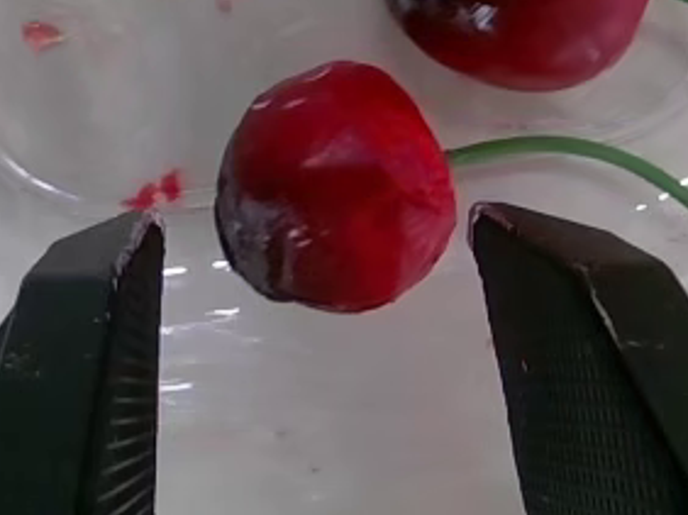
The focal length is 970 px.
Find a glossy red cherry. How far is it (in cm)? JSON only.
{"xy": [335, 213], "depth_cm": 10.1}
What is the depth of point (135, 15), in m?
0.123
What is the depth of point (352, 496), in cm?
13.6
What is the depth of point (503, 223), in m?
0.091
